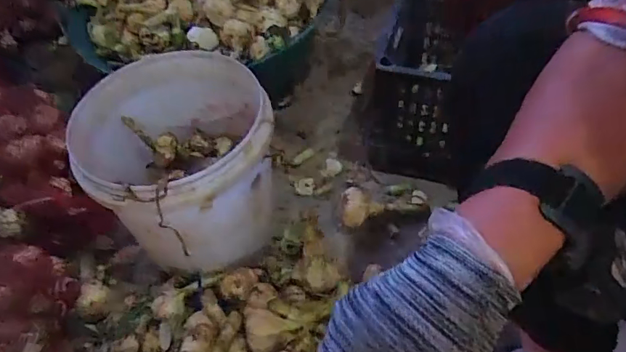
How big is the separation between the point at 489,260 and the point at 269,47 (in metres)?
0.66

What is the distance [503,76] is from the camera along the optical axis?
0.69 meters

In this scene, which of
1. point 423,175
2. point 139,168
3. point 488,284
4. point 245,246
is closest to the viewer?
point 488,284

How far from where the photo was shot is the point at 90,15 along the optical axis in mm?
960

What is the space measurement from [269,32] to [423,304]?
687 millimetres

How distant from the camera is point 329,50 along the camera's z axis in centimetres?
103.2

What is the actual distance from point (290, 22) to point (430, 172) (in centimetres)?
38.4

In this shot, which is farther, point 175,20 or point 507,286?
point 175,20

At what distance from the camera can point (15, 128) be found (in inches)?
27.66

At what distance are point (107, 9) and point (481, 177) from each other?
0.81 m

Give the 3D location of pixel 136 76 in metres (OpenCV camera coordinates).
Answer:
(-0.271, -0.153, 0.706)

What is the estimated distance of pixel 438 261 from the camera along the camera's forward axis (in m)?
0.25

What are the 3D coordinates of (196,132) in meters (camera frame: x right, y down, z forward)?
(-0.198, -0.073, 0.779)

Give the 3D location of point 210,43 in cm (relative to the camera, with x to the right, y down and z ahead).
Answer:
(-18.8, -24.4, 84.7)

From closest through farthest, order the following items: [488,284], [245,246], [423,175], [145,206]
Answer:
[488,284] → [145,206] → [245,246] → [423,175]

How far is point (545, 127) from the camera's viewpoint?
0.900ft

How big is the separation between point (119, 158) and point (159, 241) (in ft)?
0.61

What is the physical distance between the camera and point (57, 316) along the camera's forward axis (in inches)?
23.35

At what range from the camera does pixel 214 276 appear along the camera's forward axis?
0.70 metres

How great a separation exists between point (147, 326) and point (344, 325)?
485mm

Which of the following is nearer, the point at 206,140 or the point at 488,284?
the point at 488,284

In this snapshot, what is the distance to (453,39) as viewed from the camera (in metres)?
0.93

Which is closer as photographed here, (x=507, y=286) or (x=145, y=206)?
(x=507, y=286)
